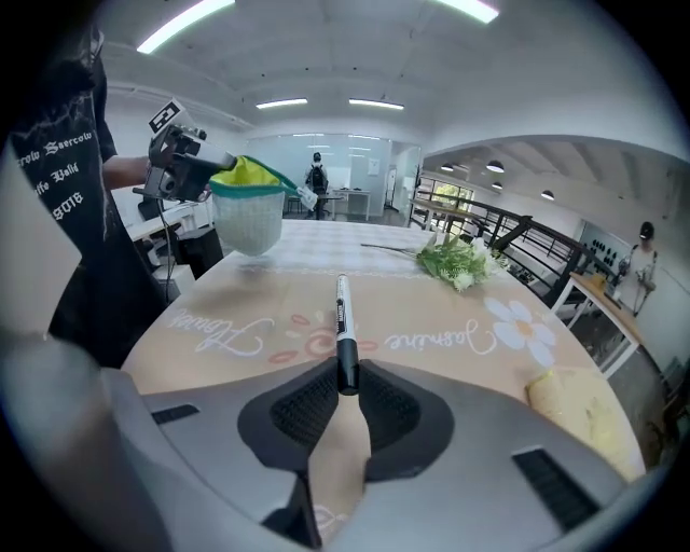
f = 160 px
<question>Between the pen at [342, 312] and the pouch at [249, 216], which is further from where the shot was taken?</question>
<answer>Of the pouch at [249, 216] and the pen at [342, 312], the one farther from the camera is the pouch.</answer>
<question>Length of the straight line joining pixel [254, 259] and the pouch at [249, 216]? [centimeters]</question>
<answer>Between pixel [254, 259] and the pouch at [249, 216], the distance is 15 centimetres.</answer>
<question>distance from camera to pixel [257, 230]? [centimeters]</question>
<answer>The picture puts pixel [257, 230] at a depth of 23 centimetres.</answer>
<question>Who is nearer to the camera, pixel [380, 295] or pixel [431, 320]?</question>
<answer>Of pixel [380, 295] and pixel [431, 320], nearest the camera position is pixel [431, 320].</answer>
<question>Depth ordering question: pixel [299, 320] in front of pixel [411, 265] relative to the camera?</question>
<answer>Yes</answer>
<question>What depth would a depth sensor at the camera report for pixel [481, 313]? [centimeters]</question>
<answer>The depth of pixel [481, 313] is 24 centimetres.</answer>
